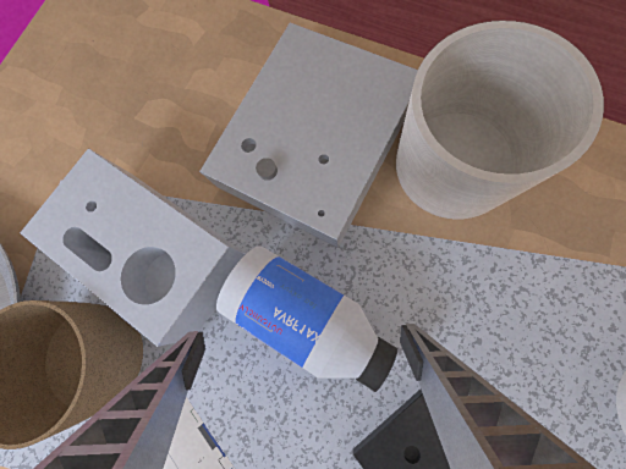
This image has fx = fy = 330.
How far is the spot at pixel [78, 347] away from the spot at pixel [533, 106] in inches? About 14 in
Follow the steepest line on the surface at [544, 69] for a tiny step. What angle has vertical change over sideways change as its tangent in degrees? About 88 deg
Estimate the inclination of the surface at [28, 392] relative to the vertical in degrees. About 4 deg
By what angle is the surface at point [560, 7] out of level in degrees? About 90 deg
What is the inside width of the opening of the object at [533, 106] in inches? About 3 in
